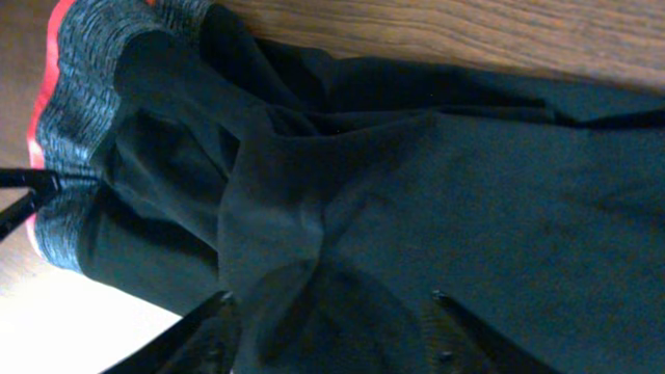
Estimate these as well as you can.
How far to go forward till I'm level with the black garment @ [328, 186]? 7.8 centimetres
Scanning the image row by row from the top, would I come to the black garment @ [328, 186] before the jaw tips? yes
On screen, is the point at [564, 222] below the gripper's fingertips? no
